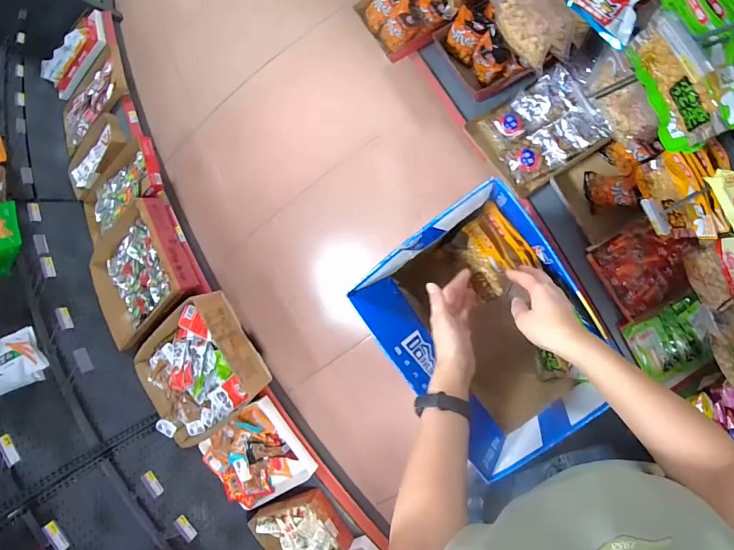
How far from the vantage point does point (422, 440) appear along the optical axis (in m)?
0.404

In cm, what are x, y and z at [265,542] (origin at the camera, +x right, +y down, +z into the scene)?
(-38.5, 82.0, 118.5)

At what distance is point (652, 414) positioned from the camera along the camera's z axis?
0.303 metres

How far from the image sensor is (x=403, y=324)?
0.566 metres

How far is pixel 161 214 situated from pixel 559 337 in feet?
3.829

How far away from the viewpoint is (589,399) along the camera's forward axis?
1.591ft

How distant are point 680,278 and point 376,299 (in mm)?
755

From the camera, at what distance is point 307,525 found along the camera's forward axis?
121.1 cm

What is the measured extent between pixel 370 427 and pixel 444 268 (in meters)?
0.791

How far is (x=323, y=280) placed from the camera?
55.29 inches

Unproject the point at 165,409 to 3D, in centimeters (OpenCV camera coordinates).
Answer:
(-68.4, 40.0, 126.5)

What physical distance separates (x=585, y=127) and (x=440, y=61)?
1.297ft

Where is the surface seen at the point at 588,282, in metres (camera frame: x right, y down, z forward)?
(0.538, 0.012, 0.965)

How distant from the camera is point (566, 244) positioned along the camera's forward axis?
947 mm

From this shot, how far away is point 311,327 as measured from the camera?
1.430m

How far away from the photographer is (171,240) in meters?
1.186
